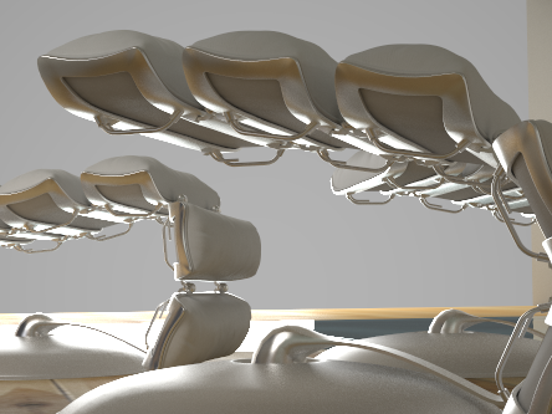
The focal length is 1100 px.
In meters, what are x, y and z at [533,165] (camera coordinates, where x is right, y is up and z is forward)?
(0.23, 0.04, 0.97)

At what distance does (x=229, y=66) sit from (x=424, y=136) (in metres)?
0.23

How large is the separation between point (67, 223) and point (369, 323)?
280 cm

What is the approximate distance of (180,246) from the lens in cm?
184

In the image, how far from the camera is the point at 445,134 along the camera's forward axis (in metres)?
1.13

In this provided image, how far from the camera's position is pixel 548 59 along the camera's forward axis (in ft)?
28.4

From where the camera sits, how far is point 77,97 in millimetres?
1176

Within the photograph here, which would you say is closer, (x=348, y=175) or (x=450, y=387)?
(x=450, y=387)

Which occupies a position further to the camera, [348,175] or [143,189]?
[348,175]

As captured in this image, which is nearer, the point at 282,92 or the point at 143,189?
the point at 282,92

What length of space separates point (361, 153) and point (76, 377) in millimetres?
717

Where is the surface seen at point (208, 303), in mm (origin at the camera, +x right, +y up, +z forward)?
(-125, -179, 2025)

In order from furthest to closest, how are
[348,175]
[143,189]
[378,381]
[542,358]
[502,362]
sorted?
[348,175]
[143,189]
[378,381]
[502,362]
[542,358]

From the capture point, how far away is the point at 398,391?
118cm

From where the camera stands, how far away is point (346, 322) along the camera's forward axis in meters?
4.83

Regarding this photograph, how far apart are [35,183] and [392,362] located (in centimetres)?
69

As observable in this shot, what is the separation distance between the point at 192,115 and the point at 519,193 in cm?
96

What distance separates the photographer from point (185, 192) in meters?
2.09

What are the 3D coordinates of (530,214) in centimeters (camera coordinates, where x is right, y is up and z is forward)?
(55, -2, 241)

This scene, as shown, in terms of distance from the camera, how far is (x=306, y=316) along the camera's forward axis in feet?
19.6

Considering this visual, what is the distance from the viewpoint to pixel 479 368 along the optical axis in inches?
73.5

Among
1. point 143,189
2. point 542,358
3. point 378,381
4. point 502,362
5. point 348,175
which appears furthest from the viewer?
point 348,175

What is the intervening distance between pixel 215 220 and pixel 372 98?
2.94 ft
